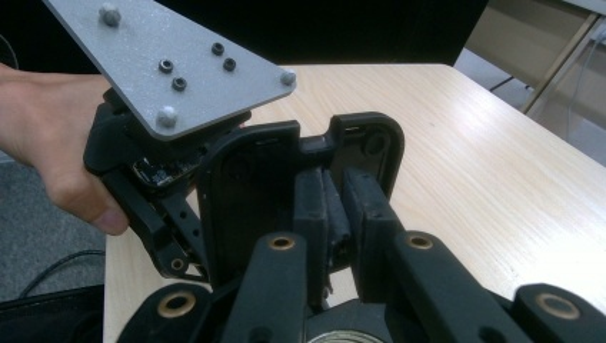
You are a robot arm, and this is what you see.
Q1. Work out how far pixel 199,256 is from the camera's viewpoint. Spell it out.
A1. One hundred thirty-nine millimetres

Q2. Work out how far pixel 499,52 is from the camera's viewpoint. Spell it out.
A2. One thousand five hundred eighty-one millimetres

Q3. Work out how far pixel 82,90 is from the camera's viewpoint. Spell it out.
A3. One hundred forty-eight millimetres

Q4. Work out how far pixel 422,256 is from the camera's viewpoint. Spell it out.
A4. Sixty-three millimetres

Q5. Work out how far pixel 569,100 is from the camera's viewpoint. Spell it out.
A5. One thousand three hundred seventy-nine millimetres

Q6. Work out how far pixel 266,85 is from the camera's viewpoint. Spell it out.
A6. One hundred fifteen millimetres

